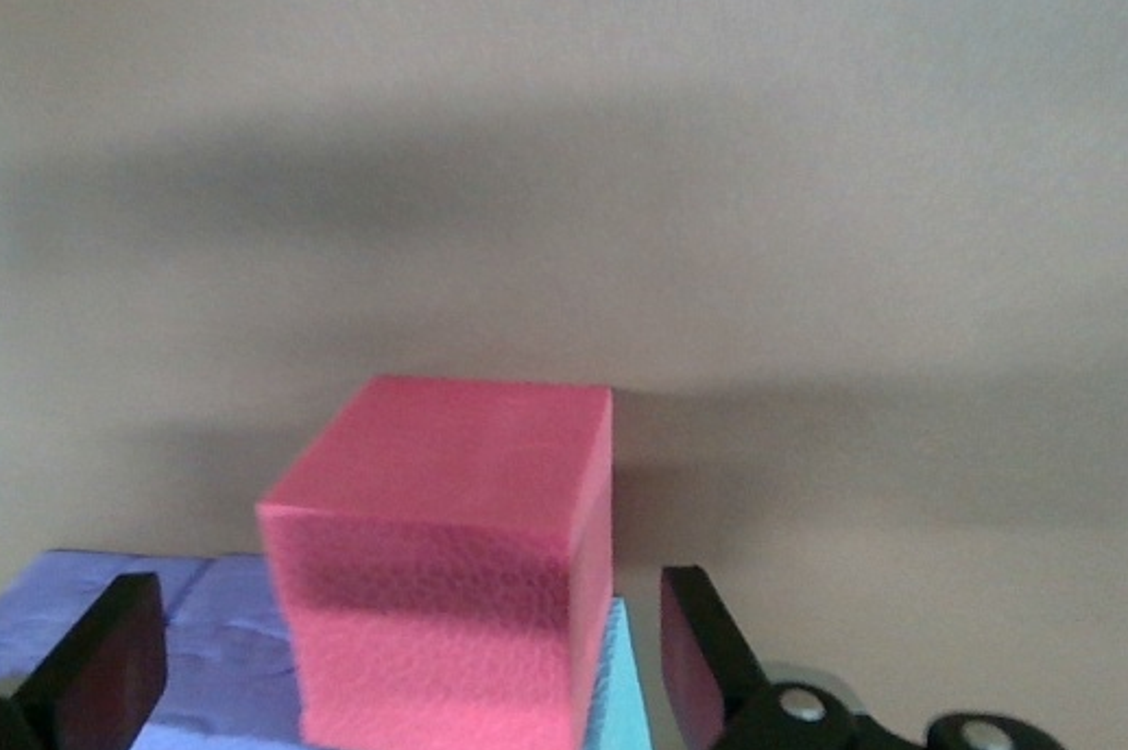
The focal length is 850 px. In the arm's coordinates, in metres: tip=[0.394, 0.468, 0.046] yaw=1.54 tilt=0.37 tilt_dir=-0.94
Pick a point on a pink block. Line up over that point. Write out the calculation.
Pink block: at (437, 533)
Going straight down, the gripper lands at: (414, 583)
Gap right in the picture: about 0.007 m
Gap up in the picture: about 0.019 m
Picture right, in the arm's axes = (cos(yaw), sin(yaw)) = (cos(1.54), sin(1.54)) = (0.031, 1.000)
Picture up, in the arm's axes = (-sin(yaw), cos(yaw)) = (-1.000, 0.031)
Move = gap right * picture right + gap up * picture up = 0.007 * (0.031, 1.000) + 0.019 * (-1.000, 0.031) = (-0.019, 0.008) m
New position = tip + move = (0.394, 0.468) + (-0.019, 0.008) = (0.375, 0.476) m
Distance to move = sqrt((-0.019)^2 + 0.008^2) = 0.021 m
Lined up to begin with (within 0.02 m)? 0.021 >= 0.02, so no
